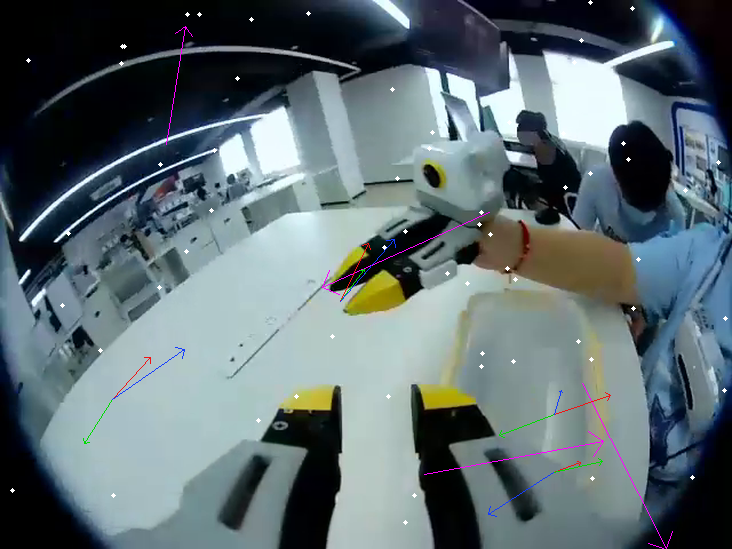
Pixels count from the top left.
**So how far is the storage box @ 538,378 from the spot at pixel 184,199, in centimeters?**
609.5 cm.

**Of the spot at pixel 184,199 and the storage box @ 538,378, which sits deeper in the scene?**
The spot at pixel 184,199.

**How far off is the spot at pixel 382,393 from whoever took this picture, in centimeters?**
25.2 cm.

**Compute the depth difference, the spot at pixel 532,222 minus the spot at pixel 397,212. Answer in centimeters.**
-24.0 cm.

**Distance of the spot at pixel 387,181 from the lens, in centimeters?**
479.8 cm.

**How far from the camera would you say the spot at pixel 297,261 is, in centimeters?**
60.5 cm.

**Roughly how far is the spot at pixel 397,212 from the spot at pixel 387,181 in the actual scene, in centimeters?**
436.8 cm.

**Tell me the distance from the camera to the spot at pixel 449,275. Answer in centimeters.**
19.5 cm.

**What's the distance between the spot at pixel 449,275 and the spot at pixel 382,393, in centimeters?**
15.5 cm.

